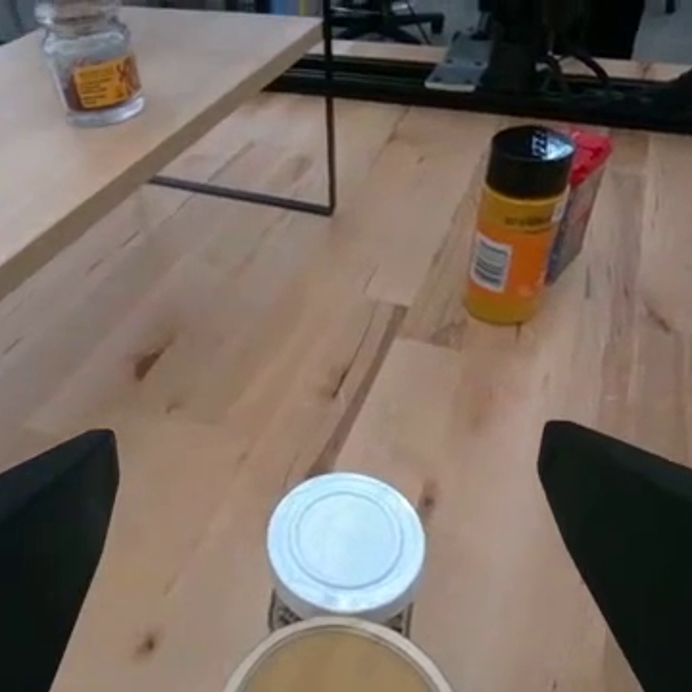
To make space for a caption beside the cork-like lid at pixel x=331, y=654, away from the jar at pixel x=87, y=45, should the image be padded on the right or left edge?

right

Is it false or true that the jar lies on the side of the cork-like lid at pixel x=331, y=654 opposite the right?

true

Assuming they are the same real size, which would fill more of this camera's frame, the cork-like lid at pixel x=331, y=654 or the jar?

the cork-like lid

